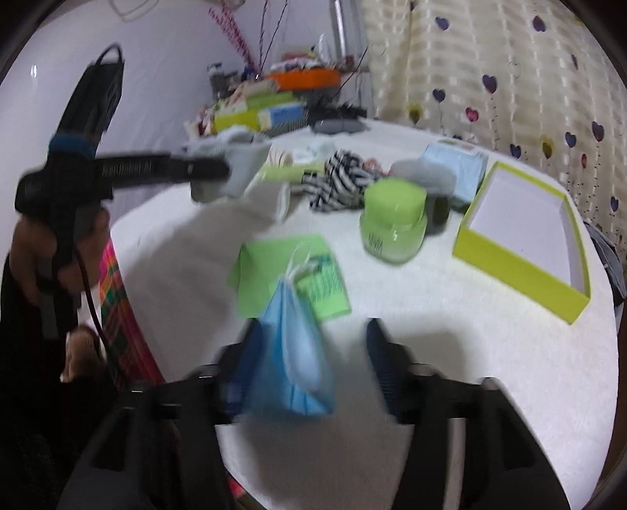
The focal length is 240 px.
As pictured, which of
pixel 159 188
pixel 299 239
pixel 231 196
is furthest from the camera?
pixel 159 188

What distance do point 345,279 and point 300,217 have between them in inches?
4.25

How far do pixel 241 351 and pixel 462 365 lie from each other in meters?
0.14

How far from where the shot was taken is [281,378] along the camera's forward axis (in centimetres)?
10.9

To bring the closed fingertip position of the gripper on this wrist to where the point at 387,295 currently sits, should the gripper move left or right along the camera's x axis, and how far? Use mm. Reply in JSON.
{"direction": "right", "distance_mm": 57}

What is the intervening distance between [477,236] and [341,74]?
96.7 cm

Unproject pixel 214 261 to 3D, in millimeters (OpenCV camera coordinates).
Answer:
(-100, -2, 235)

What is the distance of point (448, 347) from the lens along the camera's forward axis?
0.455 ft

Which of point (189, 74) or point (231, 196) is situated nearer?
point (231, 196)

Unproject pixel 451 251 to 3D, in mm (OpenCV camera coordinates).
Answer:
(135, -12, 206)

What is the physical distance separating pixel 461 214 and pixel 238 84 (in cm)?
128.0

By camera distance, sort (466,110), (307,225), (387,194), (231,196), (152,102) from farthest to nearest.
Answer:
(152,102)
(466,110)
(307,225)
(231,196)
(387,194)

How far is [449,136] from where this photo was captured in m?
0.61

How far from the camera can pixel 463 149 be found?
0.772 ft

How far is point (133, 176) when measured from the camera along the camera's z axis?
0.11m

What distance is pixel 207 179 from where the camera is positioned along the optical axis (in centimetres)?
17.7

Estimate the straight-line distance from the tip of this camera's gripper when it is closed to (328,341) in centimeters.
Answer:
3.4

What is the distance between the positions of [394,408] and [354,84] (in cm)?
106.0

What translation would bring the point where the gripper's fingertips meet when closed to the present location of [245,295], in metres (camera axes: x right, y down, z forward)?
(-0.054, -0.011, 0.059)

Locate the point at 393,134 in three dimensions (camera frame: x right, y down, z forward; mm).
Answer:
(206, -325, 524)

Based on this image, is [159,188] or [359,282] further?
[159,188]

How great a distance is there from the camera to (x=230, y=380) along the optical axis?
0.07 m

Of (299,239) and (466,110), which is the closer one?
(299,239)

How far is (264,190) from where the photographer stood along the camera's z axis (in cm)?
27.3

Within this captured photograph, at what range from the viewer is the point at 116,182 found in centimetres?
10.1

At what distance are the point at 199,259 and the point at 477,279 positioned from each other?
27.4cm

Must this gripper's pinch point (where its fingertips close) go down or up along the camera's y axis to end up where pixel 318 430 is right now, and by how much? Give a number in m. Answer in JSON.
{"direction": "down", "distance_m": 0.059}
